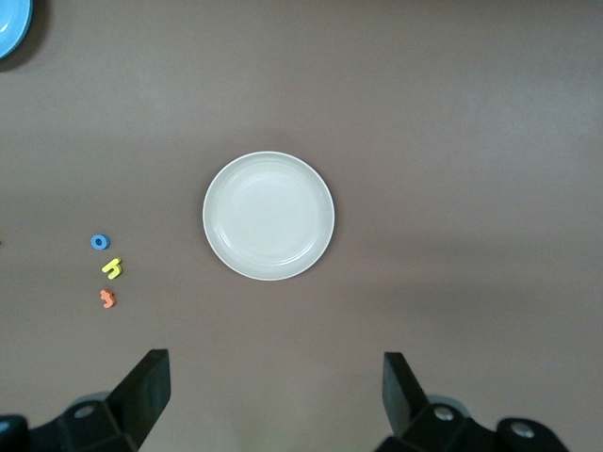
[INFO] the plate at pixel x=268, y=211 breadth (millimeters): 199
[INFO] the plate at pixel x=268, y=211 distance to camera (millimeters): 569
